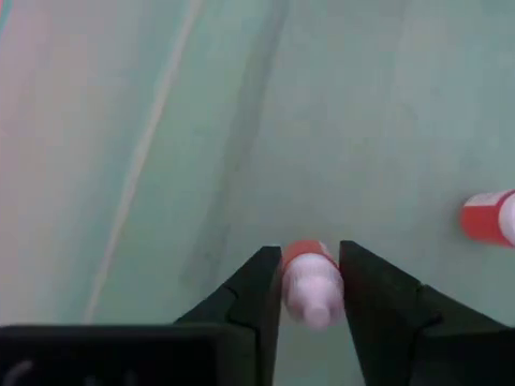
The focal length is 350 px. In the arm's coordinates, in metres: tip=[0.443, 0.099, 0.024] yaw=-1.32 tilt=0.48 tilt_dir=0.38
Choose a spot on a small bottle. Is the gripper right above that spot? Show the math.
Small bottle: at (310, 267)
Going straight down, the gripper lands at: (310, 254)
Error right in the image ≈ -0.001 m
Error up in the image ≈ -0.003 m
Image right, in the arm's axes = (cos(yaw), sin(yaw)) = (cos(-1.32), sin(-1.32)) = (0.248, -0.969)
Image up, in the arm's axes = (-sin(yaw), cos(yaw)) = (0.969, 0.248)
Move = error right · image right + error up · image up = -0.001 · (0.248, -0.969) + (-0.003) · (0.969, 0.248) = (-0.003, 0.000) m
Goal = tip + move = (0.443, 0.099) + (-0.003, 0.000) = (0.440, 0.099) m
Length of the move = √((-0.003)² + 0.000²) = 0.003 m
Lined up (within 0.02 m)? 0.003 < 0.02, so yes
